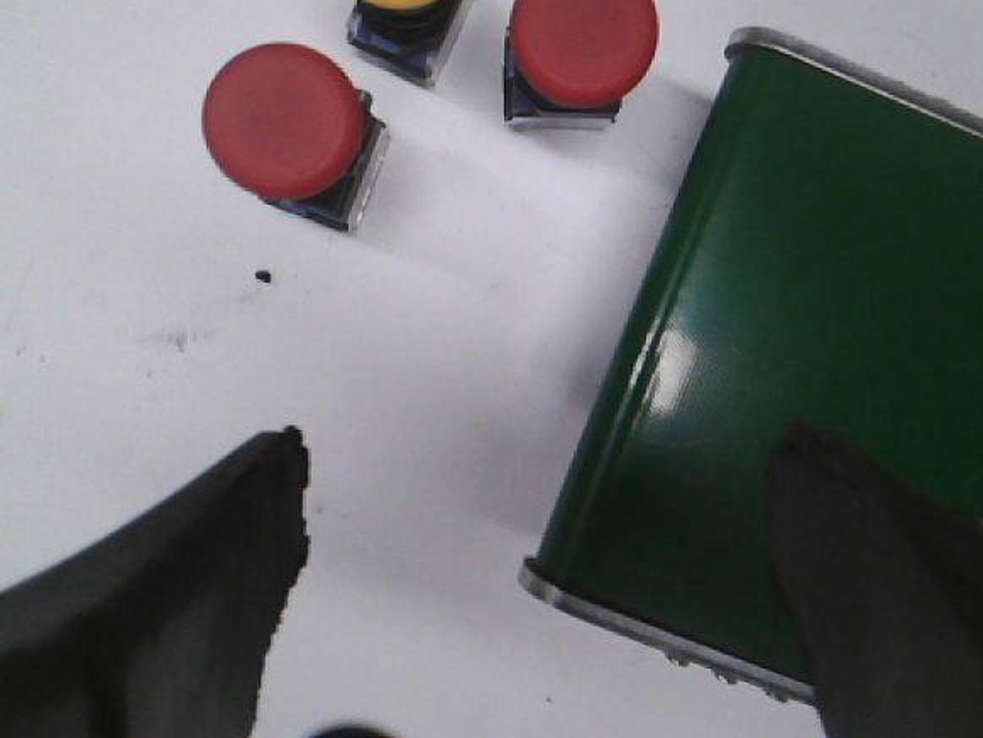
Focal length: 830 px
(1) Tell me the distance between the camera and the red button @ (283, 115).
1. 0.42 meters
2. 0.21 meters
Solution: 2. 0.21 meters
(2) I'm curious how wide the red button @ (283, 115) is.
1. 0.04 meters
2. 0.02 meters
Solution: 1. 0.04 meters
